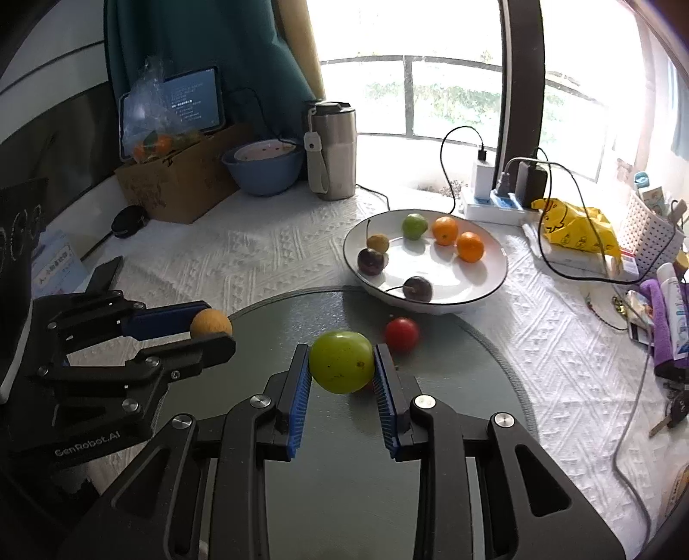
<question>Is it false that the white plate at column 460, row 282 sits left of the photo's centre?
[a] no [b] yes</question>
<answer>[b] yes</answer>
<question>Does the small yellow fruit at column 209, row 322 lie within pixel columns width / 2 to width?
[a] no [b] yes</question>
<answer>[a] no</answer>
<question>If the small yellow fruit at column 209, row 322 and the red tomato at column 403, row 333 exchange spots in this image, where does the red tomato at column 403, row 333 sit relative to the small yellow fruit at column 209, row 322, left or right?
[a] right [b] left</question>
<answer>[b] left</answer>
